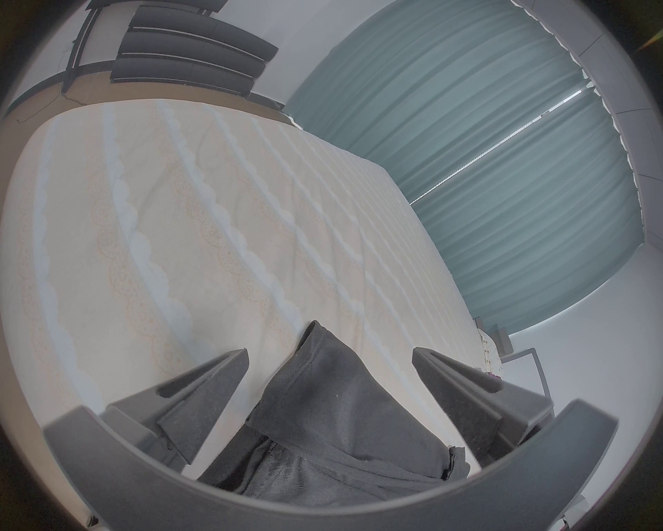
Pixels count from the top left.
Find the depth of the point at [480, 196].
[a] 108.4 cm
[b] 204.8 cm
[a] 108.4 cm
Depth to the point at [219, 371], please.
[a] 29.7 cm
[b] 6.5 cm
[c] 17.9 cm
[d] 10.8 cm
[b] 6.5 cm
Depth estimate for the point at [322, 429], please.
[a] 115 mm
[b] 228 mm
[a] 115 mm
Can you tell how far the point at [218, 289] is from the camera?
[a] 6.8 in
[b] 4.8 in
[b] 4.8 in
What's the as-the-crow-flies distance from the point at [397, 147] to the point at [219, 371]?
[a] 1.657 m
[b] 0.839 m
[a] 1.657 m
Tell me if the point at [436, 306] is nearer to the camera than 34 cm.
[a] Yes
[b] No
[b] No
